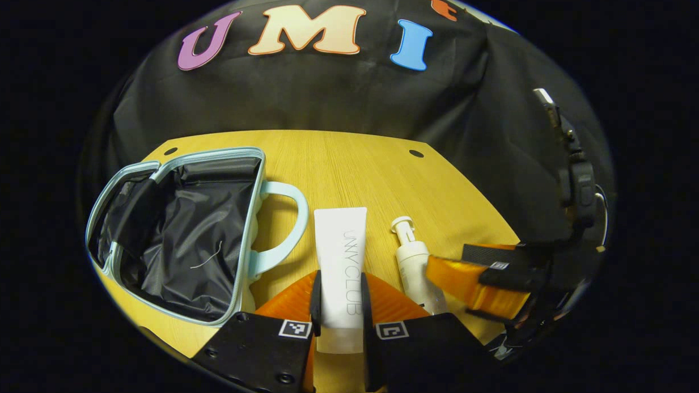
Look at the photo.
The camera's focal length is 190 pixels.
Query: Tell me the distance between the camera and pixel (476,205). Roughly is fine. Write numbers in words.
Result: thirty-nine centimetres
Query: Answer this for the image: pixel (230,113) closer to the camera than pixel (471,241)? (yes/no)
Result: no
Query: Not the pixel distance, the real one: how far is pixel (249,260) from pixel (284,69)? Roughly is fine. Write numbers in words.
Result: sixty-one centimetres
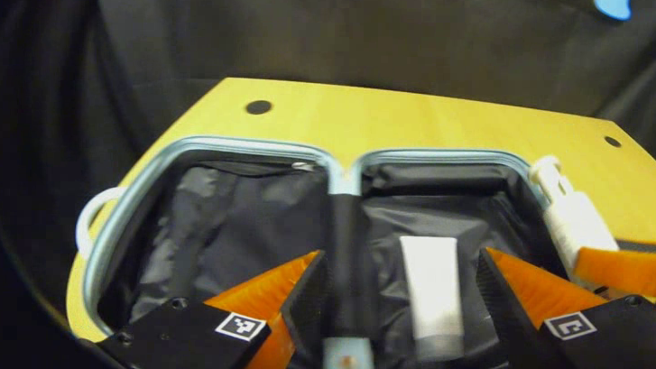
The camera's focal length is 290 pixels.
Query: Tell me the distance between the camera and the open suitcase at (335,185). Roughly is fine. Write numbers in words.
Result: twenty-nine centimetres
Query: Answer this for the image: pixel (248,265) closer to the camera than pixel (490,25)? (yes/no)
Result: yes
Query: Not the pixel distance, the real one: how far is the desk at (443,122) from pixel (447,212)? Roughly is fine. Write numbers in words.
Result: twenty-eight centimetres
